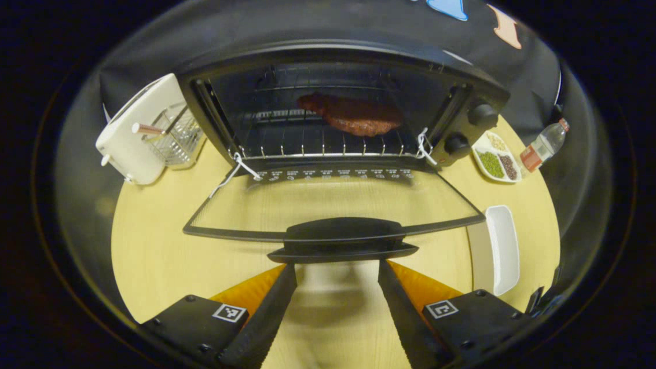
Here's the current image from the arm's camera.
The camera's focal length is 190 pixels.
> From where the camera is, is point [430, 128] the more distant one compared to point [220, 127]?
yes
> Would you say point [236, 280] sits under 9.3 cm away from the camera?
no
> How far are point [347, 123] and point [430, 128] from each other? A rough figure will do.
Around 10 cm.
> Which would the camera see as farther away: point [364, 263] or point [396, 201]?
Point [396, 201], it's more distant.
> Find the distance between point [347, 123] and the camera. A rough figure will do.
I'd say 21 cm.
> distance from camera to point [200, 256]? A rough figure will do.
I'd estimate 19 cm.
